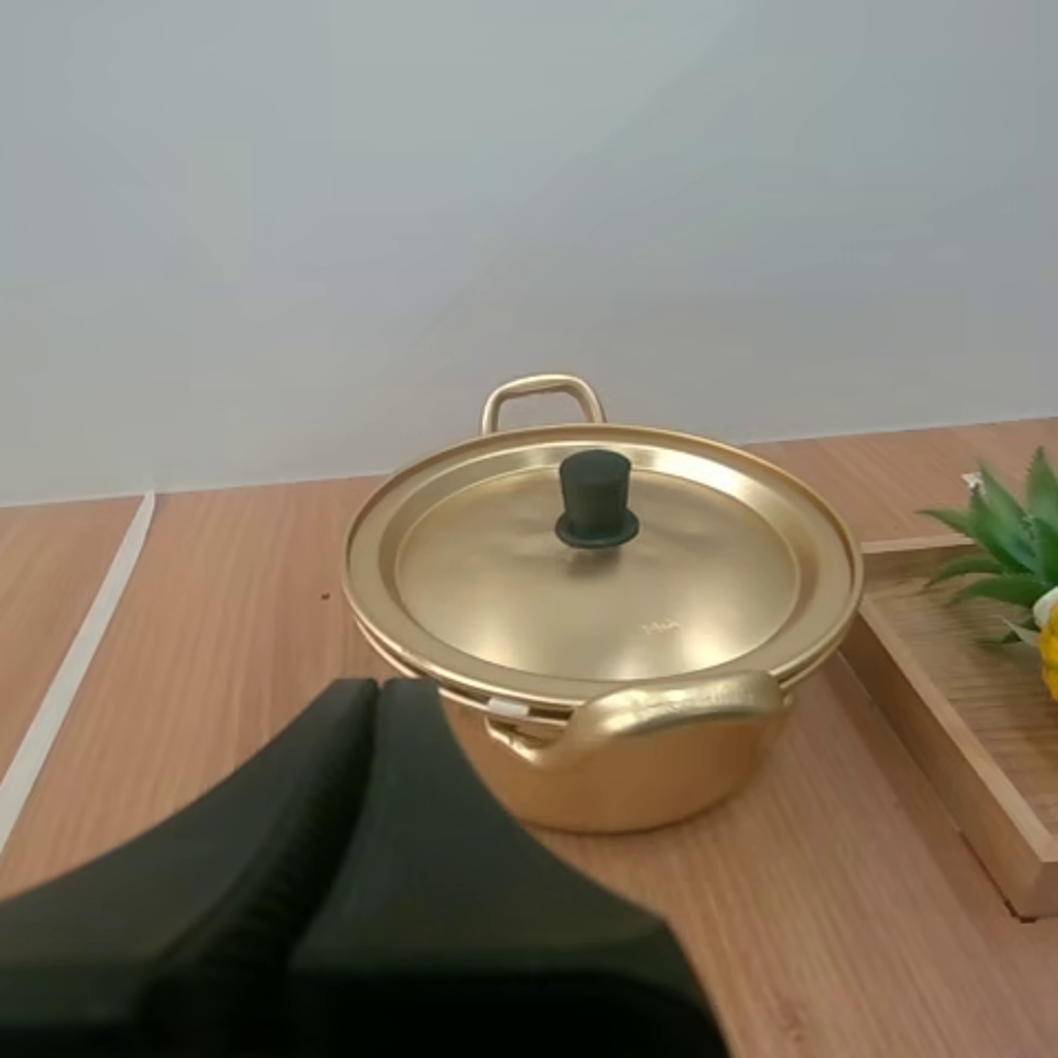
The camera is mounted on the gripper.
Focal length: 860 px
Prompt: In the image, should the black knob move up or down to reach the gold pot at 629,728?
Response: down

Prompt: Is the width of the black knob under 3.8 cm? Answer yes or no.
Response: Yes

